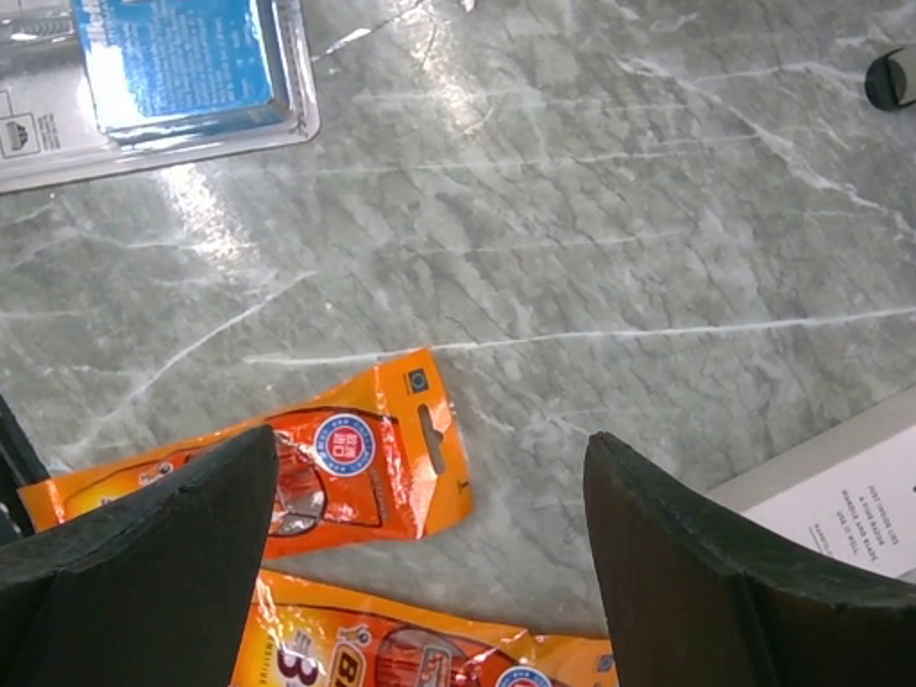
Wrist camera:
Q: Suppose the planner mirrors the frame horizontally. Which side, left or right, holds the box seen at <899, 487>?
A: Left
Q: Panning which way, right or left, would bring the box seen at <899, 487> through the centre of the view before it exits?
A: Right
